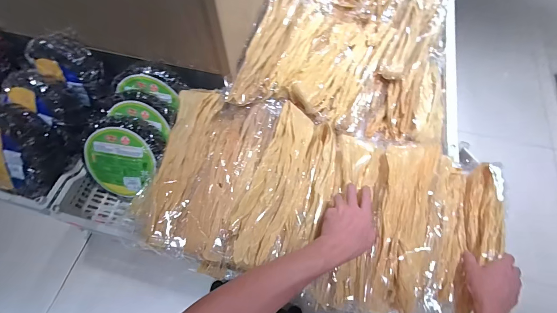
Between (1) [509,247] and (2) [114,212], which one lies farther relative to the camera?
(1) [509,247]

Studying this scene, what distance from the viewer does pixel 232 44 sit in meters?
0.638

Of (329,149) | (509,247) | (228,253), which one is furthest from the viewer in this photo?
(509,247)

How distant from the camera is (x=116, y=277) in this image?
1695 mm

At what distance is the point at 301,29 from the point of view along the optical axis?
768 millimetres

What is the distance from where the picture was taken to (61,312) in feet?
5.130

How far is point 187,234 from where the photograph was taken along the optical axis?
538 mm

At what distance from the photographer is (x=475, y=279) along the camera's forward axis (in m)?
0.536

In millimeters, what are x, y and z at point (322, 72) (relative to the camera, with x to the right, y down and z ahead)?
(115, -218, 740)

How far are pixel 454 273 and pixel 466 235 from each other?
0.099 m

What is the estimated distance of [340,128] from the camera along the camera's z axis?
672 millimetres

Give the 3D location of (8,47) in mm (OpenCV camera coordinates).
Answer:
(-770, -313, 815)

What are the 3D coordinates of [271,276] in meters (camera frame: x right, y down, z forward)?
(-0.011, 0.178, 0.423)

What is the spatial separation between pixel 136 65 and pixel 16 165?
1.152 feet

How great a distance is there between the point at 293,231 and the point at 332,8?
0.671 metres

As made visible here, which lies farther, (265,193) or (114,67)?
(114,67)

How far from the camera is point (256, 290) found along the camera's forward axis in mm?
403

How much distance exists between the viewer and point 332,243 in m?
0.468

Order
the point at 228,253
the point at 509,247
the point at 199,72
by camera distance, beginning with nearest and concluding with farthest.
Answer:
the point at 228,253
the point at 199,72
the point at 509,247

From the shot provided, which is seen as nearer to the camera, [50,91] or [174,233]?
[174,233]

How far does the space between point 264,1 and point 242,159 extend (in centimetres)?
46.6

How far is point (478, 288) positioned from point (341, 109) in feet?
1.450

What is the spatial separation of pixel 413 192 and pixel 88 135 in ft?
2.414
